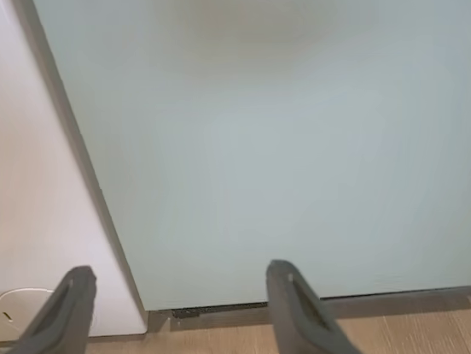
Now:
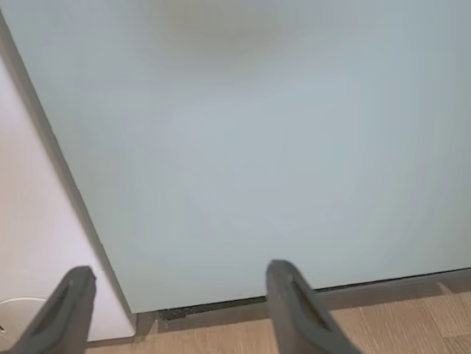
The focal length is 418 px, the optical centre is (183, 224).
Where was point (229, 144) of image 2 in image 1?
[263, 137]
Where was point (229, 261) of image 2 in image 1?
[251, 262]
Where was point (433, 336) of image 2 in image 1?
[460, 352]
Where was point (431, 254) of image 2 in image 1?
[467, 266]
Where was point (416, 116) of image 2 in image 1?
[470, 117]
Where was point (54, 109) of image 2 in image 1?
[76, 90]
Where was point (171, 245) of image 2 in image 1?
[192, 243]
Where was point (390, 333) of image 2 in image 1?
[414, 346]
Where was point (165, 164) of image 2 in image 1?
[192, 156]
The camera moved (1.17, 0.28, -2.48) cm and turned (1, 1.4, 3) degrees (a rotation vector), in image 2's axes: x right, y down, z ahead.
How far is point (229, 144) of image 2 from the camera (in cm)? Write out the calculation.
In image 1: (263, 137)
Lens distortion: small
With the camera's turn undone = (263, 137) rotated by (-1, -1.4, -3) degrees = (248, 141)
Disparity in x = 248 - 229 = 19 px
Pixels from centre = 248 - 183 = 65 px
Depth = (focal length × move right - pixels from centre × move ahead) / disparity = (418 × 1.17 - 65 × (-2.48)) / 19 = (489.06 - (-161.2)) / 19 = 650.26 / 19 = 34.2 cm
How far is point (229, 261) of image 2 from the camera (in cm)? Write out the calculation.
In image 1: (251, 262)
Lens distortion: small
With the camera's turn undone = (251, 262) rotated by (-1, -1.4, -3) degrees = (243, 266)
Disparity in x = 243 - 229 = 14 px
Pixels from centre = 243 - 183 = 60 px
Depth = (focal length × move right - pixels from centre × move ahead) / disparity = (418 × 1.17 - 60 × (-2.48)) / 14 = (489.06 - (-148.8)) / 14 = 637.86 / 14 = 45.6 cm
